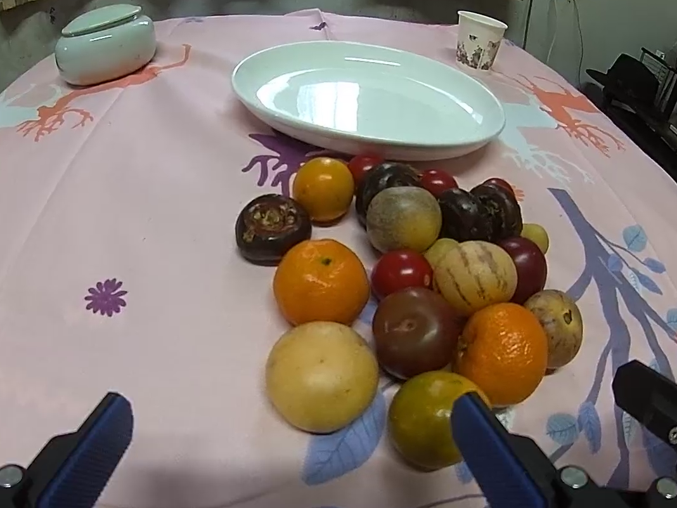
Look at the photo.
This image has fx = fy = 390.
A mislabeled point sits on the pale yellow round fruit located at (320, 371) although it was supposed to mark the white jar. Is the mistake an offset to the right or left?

right

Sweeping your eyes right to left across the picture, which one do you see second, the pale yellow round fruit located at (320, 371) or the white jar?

the white jar

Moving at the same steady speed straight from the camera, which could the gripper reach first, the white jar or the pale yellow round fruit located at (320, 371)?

the pale yellow round fruit

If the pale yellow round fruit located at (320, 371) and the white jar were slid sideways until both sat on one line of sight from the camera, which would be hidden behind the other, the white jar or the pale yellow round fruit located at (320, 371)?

the white jar

